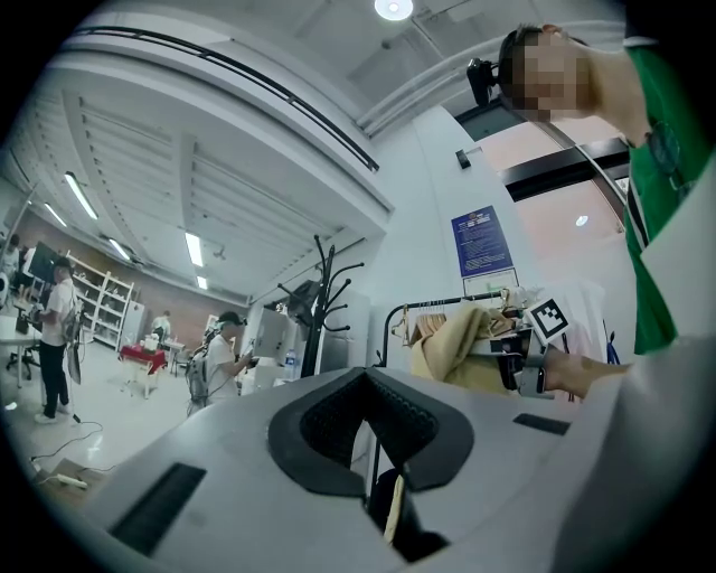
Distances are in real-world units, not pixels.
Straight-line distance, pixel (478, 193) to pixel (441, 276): 0.7 metres.
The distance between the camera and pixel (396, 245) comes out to 1.4 metres.
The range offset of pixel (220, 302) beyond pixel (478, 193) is 3.3 metres.
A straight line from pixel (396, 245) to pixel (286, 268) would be 2.4 metres long.
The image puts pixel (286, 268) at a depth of 3.1 metres.
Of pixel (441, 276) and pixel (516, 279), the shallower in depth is pixel (516, 279).
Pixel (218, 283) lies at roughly 4.1 metres from the camera.
